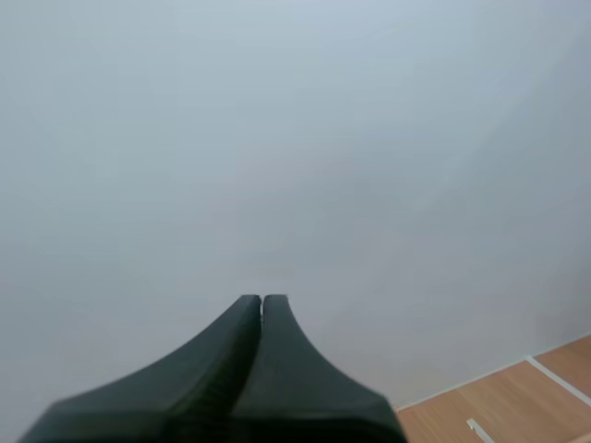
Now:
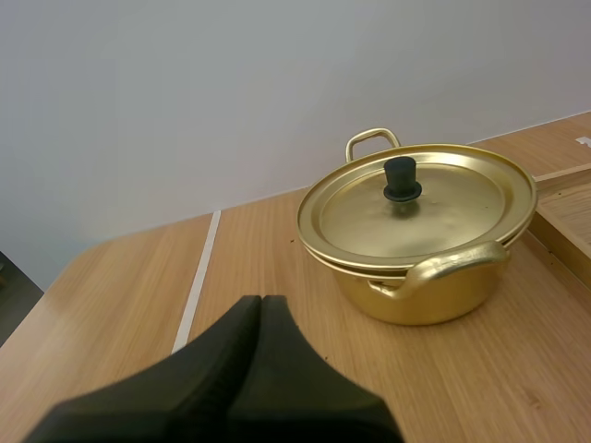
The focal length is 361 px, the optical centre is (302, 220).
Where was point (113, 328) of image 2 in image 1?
out of view
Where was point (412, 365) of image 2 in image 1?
out of view
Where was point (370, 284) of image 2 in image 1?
out of view
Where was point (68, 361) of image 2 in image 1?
out of view
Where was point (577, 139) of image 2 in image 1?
[468, 421]
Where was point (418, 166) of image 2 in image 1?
out of view
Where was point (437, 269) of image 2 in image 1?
out of view
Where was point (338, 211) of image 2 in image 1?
out of view
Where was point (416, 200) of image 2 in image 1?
out of view
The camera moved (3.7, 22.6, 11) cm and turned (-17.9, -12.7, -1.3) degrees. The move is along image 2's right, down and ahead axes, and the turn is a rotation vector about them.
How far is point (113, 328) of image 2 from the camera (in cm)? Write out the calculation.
Match in image 1: out of view, so can't triangulate
Depth by eye ≈ 35.2 cm
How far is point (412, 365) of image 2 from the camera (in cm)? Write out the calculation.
Match in image 1: out of view, so can't triangulate
Depth by eye ≈ 23.5 cm
